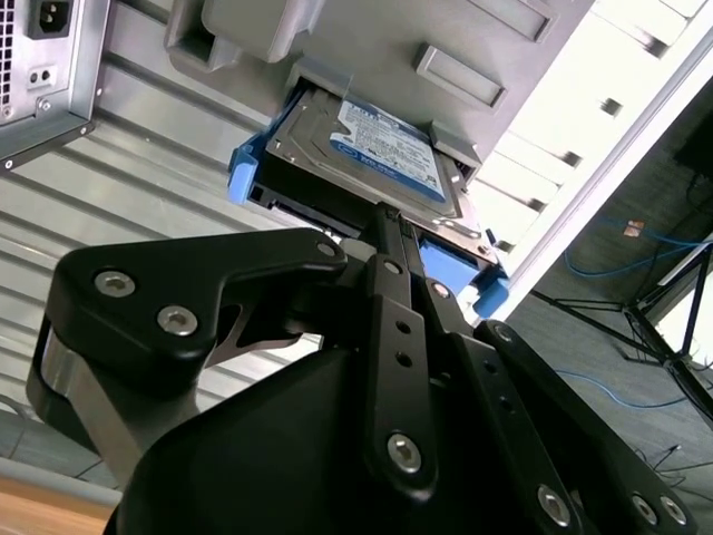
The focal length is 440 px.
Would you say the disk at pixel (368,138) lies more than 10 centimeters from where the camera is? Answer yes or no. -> yes
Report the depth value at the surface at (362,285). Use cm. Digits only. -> 11.2
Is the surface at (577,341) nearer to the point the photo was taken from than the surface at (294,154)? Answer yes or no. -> no
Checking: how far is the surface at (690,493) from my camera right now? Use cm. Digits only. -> 186.5
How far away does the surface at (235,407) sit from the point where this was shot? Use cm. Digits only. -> 6.8
